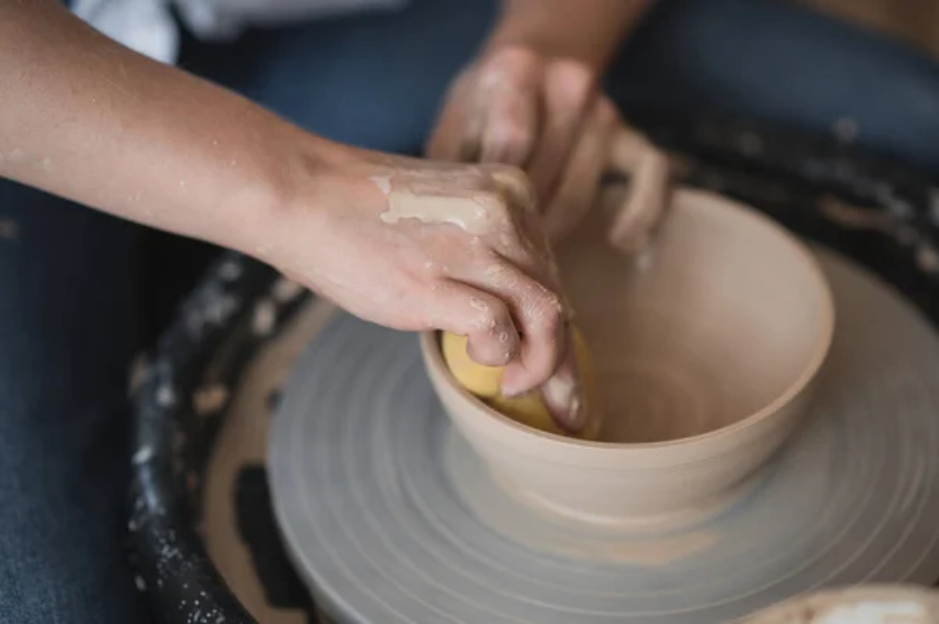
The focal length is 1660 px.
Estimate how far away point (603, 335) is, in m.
0.769
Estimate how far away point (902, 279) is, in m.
0.793
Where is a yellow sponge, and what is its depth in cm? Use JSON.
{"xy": [525, 402], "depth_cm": 64.2}
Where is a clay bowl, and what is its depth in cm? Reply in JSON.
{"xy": [669, 368], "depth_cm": 75.3}
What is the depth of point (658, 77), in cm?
88.2
